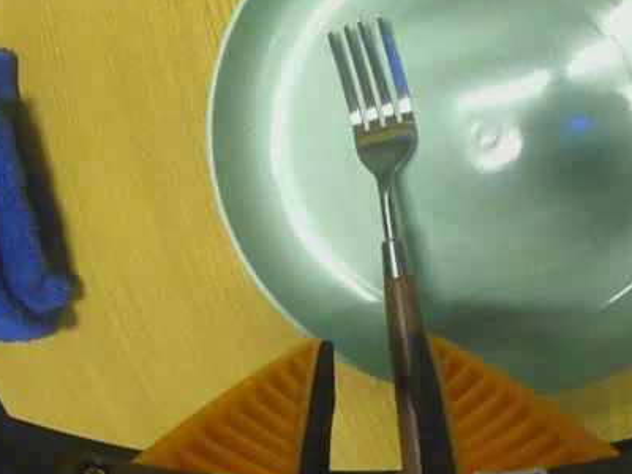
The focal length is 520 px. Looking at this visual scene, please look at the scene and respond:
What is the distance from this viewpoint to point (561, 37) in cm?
14.3

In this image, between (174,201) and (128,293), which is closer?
(174,201)

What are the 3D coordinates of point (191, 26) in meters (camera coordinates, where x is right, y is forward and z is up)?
(-0.060, 0.214, 0.108)

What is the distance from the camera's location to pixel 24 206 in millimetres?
255

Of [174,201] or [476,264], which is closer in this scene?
[476,264]

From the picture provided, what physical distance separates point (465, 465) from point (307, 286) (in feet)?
0.370

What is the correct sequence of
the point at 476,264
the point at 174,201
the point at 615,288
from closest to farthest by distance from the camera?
1. the point at 615,288
2. the point at 476,264
3. the point at 174,201

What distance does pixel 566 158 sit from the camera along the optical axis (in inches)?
6.06

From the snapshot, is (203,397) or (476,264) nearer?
(476,264)

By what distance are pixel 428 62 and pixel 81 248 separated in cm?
22.1

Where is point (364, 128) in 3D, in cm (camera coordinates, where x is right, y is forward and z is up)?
(1.7, 17.9, 4.4)

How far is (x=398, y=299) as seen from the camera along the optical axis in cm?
16.3

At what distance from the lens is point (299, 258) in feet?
0.645

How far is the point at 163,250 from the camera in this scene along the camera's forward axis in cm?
24.8

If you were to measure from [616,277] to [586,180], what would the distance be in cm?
3.9

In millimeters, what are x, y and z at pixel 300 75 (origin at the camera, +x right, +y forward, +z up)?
(-6, 185, 69)

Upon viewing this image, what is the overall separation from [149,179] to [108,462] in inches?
7.16

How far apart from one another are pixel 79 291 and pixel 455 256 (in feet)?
0.724

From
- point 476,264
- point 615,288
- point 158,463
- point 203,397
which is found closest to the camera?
point 158,463

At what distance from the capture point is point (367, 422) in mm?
221

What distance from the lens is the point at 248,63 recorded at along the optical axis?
0.591 feet

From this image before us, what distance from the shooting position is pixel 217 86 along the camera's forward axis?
7.03 inches

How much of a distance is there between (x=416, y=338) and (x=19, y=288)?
0.721 ft
